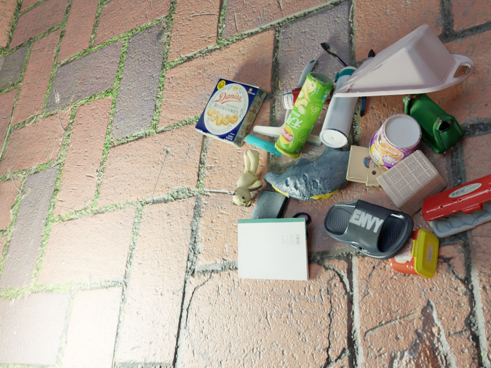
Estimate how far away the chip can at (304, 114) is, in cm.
126.4
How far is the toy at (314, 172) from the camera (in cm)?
122.1
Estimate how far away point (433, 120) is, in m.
1.050
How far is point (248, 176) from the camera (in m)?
1.314
